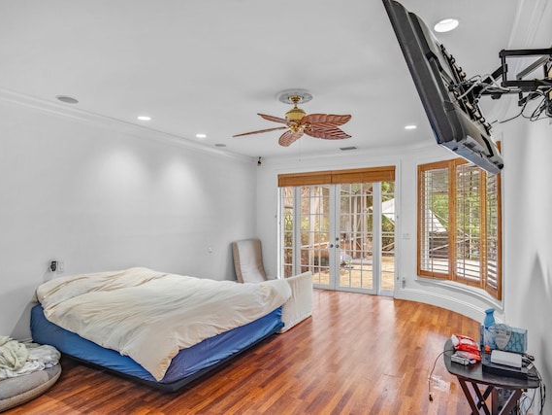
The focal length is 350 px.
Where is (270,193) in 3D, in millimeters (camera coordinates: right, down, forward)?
(-116, -276, 7057)

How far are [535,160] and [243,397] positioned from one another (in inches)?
106

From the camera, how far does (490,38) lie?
2255 mm

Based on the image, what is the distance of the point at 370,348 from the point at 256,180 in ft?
14.2

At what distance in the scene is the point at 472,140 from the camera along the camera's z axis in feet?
4.71

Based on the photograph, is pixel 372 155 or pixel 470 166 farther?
pixel 372 155

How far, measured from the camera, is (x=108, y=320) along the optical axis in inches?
116

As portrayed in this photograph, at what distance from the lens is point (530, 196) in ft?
8.03

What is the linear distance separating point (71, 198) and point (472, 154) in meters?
3.96

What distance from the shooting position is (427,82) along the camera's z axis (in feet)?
4.04

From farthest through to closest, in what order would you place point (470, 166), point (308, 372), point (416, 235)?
point (416, 235) → point (470, 166) → point (308, 372)

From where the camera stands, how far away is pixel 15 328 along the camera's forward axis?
3438 millimetres

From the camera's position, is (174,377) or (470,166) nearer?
(174,377)

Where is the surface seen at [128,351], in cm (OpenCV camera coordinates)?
(-110, 107, 262)

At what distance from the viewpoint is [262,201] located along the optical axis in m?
7.13

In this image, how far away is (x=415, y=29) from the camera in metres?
1.23

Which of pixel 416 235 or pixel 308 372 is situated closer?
pixel 308 372

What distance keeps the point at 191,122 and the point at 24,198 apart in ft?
6.42

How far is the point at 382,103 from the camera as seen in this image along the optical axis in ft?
11.8

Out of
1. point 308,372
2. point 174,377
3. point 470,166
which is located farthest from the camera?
point 470,166

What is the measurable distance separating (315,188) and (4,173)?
15.6 ft

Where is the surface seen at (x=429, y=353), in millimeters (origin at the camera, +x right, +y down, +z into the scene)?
(1553, 1473, 3502)

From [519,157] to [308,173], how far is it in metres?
4.08
